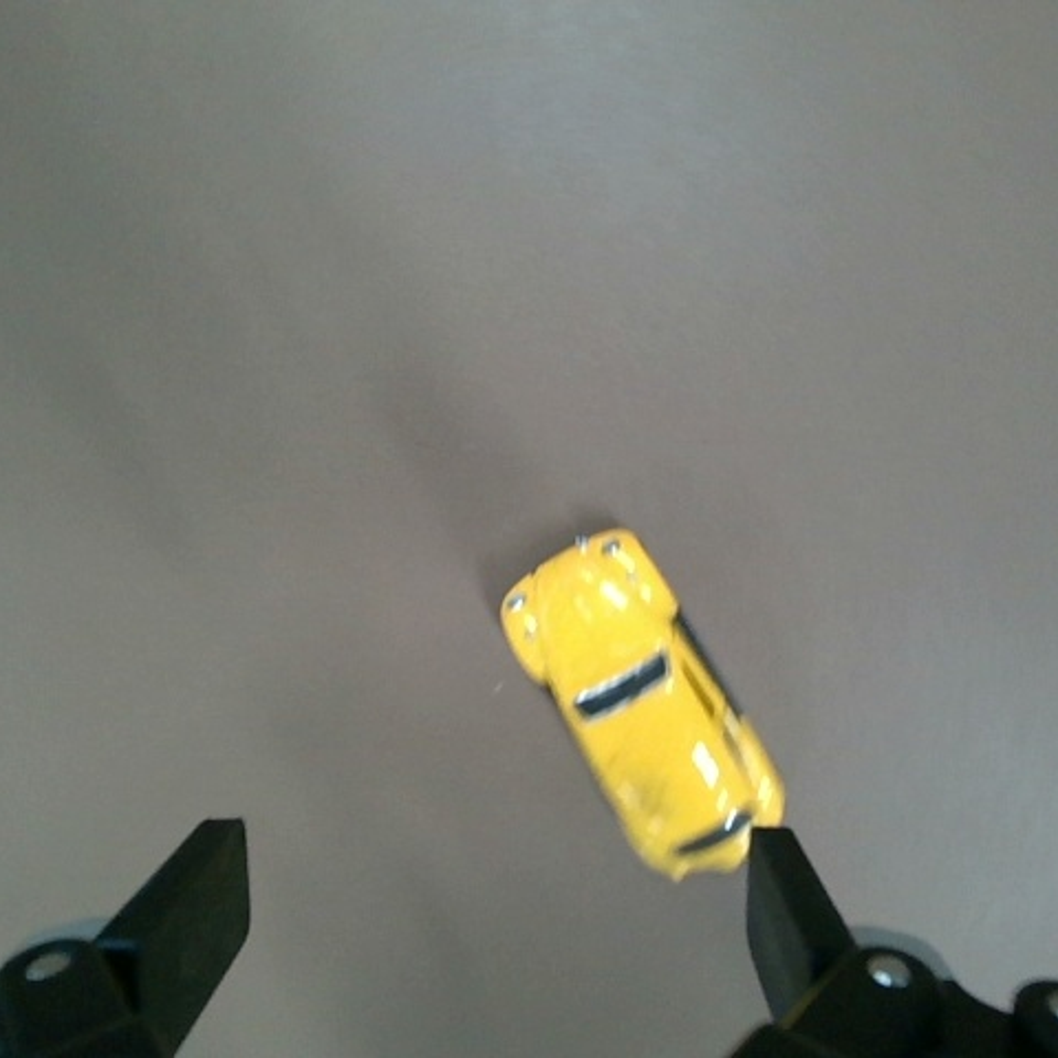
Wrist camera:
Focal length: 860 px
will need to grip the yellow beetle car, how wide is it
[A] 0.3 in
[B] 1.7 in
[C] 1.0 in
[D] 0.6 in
[B]
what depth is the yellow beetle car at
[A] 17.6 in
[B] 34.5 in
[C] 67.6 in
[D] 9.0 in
[D]
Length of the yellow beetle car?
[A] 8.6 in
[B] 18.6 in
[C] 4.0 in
[C]
